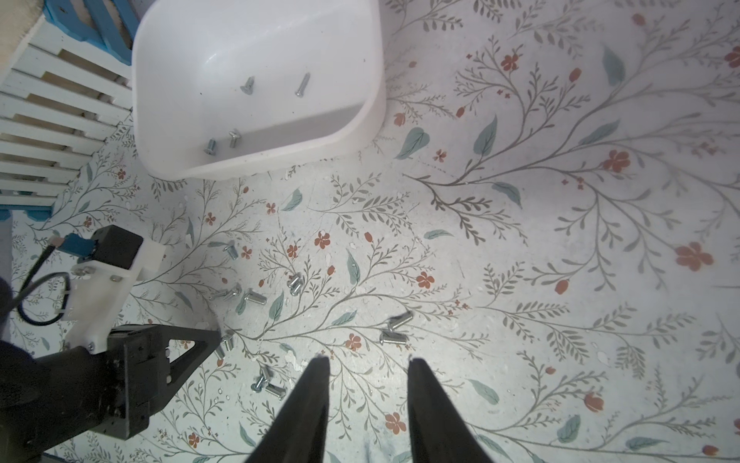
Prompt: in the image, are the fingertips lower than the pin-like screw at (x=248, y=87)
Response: Yes.

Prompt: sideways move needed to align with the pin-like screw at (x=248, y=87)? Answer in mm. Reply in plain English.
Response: The horizontal offset in the image from the tool tip to the pin-like screw at (x=248, y=87) is 134 millimetres to the left.

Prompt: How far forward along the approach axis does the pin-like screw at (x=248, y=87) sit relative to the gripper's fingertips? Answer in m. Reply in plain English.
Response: Looking down the gripper's axis, the fingertips are behind the pin-like screw at (x=248, y=87) by 0.255 metres.

